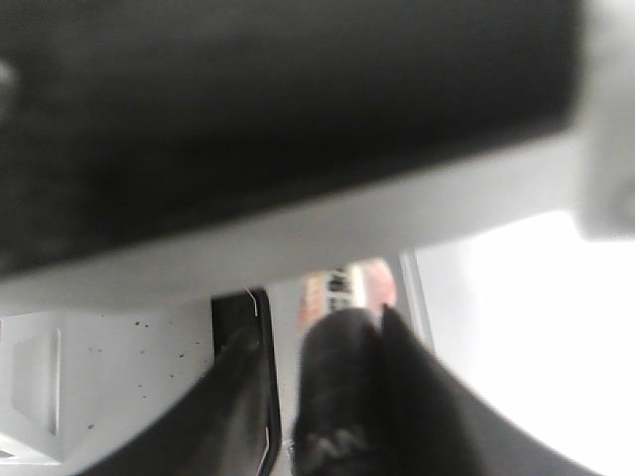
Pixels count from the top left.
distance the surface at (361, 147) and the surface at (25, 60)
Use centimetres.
~8.8 centimetres
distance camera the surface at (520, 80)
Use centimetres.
~13.1 centimetres
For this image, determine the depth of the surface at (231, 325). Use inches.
~39.2 inches
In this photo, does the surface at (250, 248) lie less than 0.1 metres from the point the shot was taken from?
no
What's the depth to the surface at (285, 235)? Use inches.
~6.5 inches
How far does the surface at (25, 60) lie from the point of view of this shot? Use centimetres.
~12.1 centimetres
